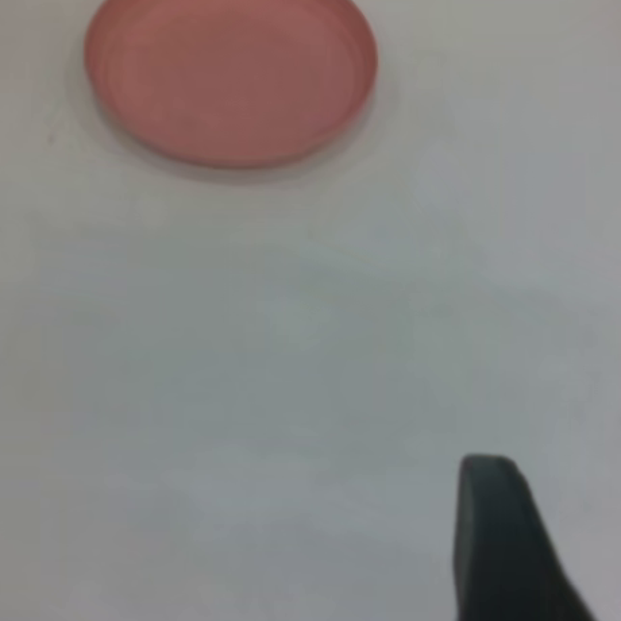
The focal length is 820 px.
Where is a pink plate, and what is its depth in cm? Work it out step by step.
Location: (226, 73)
Opposite edges: (89, 73), (375, 73)
Apparent span = 375 − 89 = 286 px
Actual span ≈ 19.9 cm
Distance from the camera = focal length × actual span / apparent span = 820 × 19.9 / 286 = 57.1 cm
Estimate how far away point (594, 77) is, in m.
0.609
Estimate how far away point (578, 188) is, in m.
0.553
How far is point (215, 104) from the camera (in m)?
0.570
